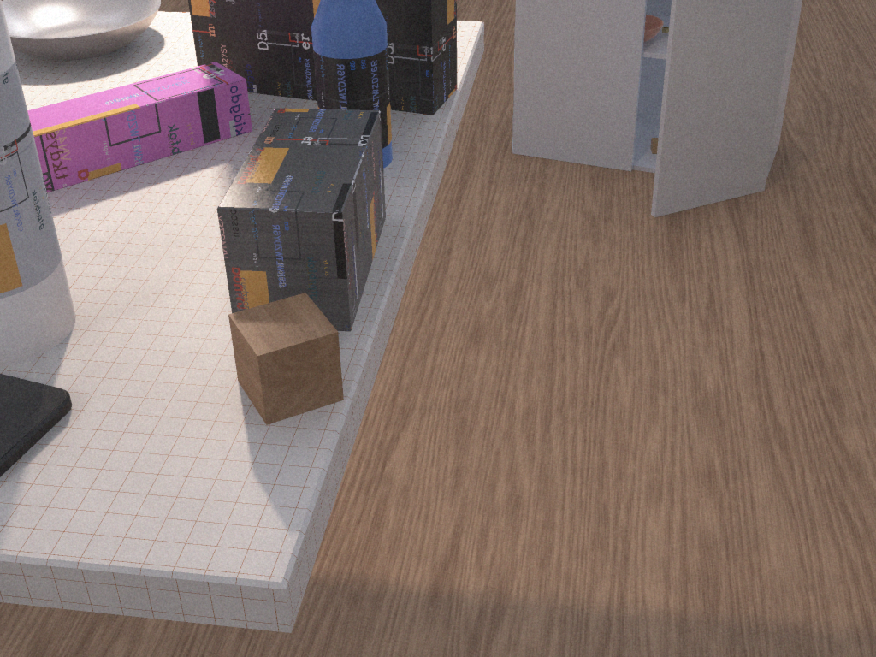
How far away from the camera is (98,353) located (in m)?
0.598

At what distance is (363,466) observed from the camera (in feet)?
5.443

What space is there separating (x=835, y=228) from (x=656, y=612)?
3.668ft

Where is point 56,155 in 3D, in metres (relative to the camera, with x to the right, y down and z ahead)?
(-0.255, -0.116, 0.751)

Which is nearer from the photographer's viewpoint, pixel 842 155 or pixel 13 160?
pixel 13 160

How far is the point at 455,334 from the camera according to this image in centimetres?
194.7

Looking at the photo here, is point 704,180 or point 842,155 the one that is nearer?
point 704,180

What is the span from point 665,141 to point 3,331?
70.21 inches

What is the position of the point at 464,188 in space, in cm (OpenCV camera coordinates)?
(5.8, -30.1, 241.3)

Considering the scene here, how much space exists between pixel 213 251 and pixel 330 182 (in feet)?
0.409

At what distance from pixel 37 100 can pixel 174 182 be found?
20.8cm

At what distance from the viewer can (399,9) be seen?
2.688ft

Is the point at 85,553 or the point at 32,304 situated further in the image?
the point at 32,304

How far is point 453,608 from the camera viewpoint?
1426mm

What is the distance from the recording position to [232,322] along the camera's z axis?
1.801ft

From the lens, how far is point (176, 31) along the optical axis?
3.383ft

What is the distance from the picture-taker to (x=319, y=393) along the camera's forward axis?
550 millimetres

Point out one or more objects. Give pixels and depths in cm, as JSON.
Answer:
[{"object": "box", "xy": [139, 123], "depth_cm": 77.8}, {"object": "cube", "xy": [287, 358], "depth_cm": 53.0}]
